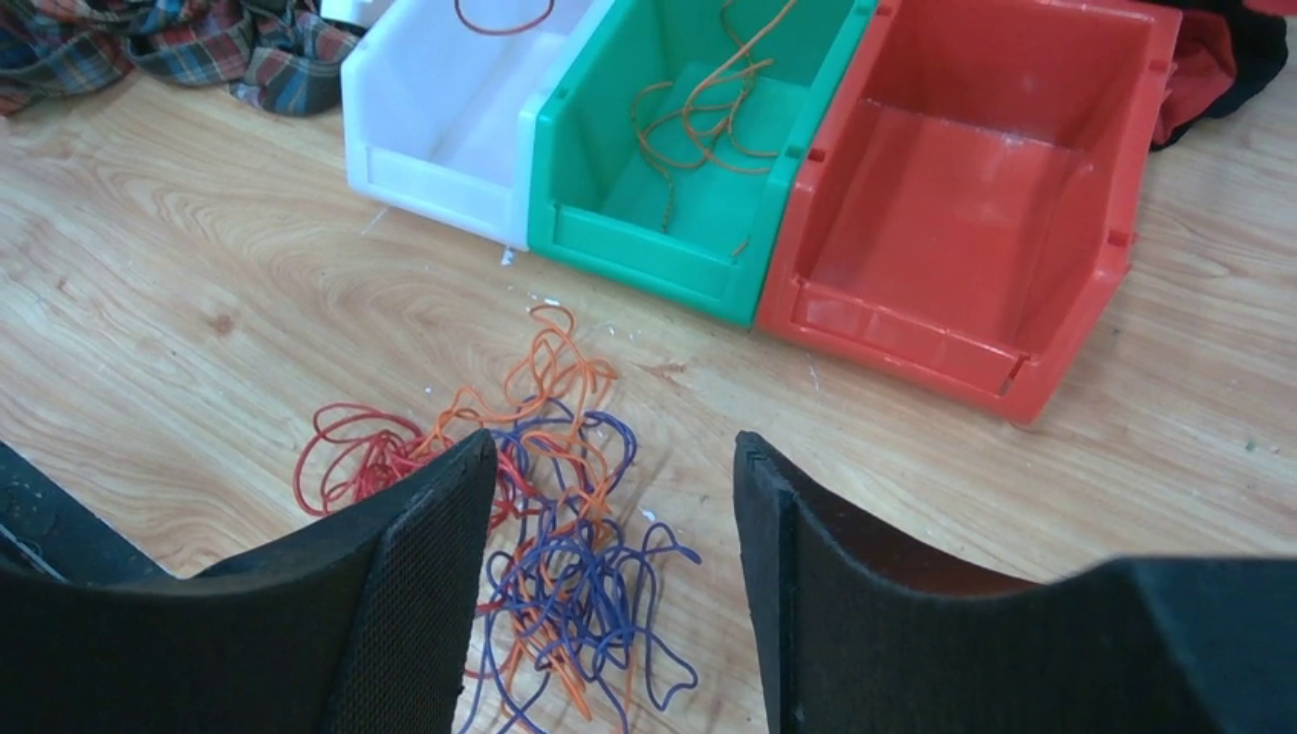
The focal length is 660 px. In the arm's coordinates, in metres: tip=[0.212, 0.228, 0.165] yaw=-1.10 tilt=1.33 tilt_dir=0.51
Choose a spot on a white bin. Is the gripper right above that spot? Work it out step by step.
White bin: pixel (447, 87)
Where the gripper would land: (681, 564)
Offset right in the picture ≈ -0.133 m
Offset up in the picture ≈ 0.275 m
Picture right, in the arm's axes = (cos(yaw), sin(yaw)) = (cos(-1.10), sin(-1.10)) = (0.454, -0.891)
Picture up, in the arm's axes = (-sin(yaw), cos(yaw)) = (0.891, 0.454)
Move = offset right * picture right + offset up * picture up = -0.133 * (0.454, -0.891) + 0.275 * (0.891, 0.454) = (0.185, 0.243) m
Target = tip + move = (0.212, 0.228) + (0.185, 0.243) = (0.397, 0.471) m
Distance to move = sqrt(0.185^2 + 0.243^2) = 0.305 m
Lined up (within 0.02 m)? 0.305 >= 0.02, so no
